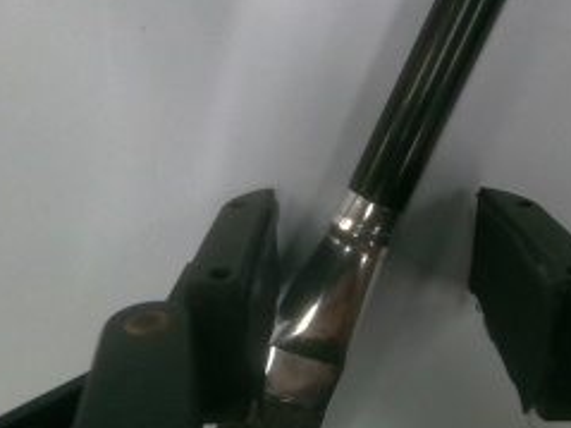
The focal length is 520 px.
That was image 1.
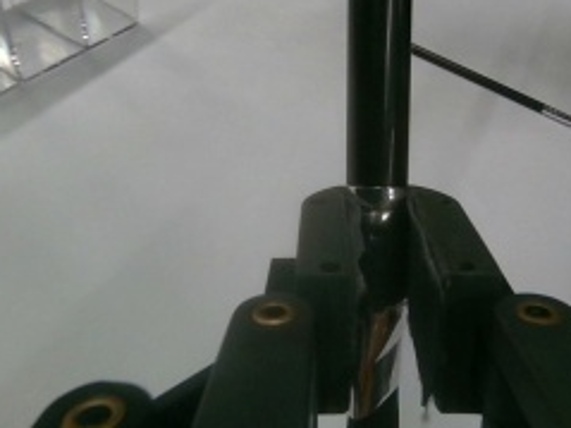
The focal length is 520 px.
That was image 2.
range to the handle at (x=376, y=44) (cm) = 8
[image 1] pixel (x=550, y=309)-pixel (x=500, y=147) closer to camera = pixel (x=550, y=309)
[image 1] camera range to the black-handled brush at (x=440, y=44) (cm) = 9
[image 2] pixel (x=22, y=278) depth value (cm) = 20
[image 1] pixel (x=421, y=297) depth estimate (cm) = 11
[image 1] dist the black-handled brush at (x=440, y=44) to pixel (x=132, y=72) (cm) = 6
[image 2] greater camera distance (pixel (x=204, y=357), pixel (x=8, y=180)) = pixel (x=8, y=180)
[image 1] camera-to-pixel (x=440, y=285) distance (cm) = 11
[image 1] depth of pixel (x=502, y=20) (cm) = 10
